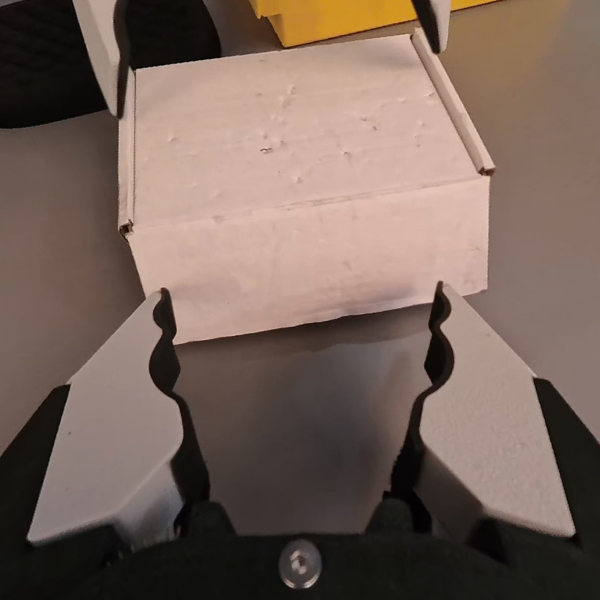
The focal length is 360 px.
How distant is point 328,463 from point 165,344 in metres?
0.091

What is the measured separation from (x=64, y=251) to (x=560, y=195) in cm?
28.8

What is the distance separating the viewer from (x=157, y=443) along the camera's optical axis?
71 mm

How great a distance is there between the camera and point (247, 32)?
29.7 cm

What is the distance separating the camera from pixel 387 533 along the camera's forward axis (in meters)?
0.055

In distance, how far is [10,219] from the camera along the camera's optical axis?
0.217 metres

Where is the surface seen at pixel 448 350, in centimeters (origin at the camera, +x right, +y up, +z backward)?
(4.0, -1.4, -9.4)

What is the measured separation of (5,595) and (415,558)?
0.058 metres

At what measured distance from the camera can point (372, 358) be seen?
171 mm

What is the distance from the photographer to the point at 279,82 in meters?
0.183

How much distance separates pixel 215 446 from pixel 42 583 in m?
0.107

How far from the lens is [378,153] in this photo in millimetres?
159

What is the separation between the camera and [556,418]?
74 mm

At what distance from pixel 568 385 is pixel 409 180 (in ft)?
0.389

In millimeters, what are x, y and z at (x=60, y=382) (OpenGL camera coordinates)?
(-113, -40, -171)

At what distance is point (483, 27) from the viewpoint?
11.41 inches

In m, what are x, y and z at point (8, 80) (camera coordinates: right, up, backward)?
(-0.190, 0.143, -0.246)
